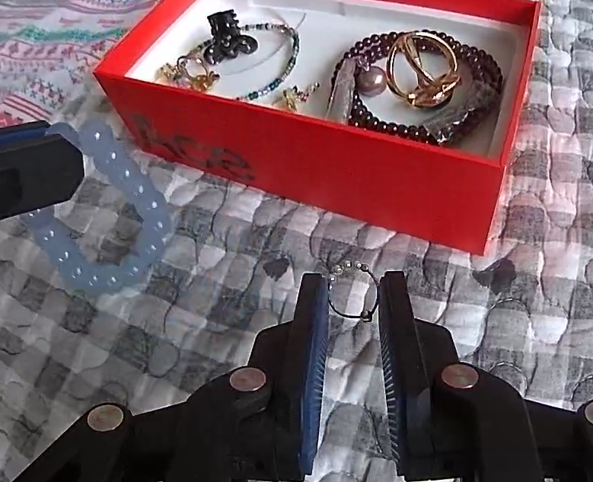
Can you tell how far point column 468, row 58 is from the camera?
6.5 inches
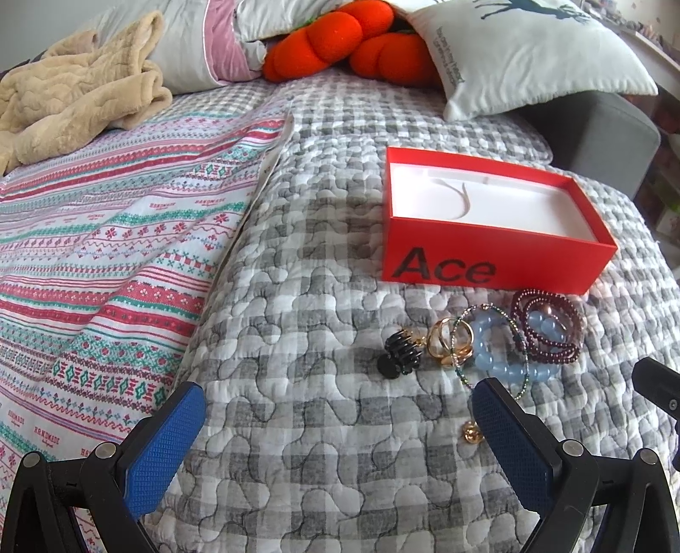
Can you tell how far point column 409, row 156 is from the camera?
9.3 inches
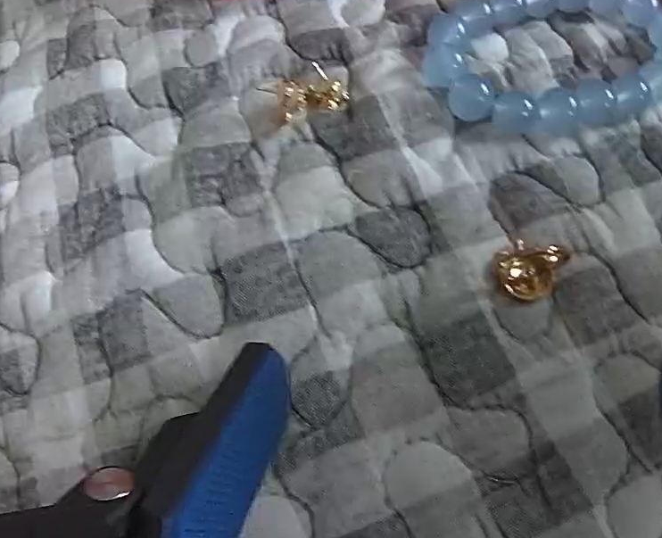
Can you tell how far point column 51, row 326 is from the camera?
5.6 inches
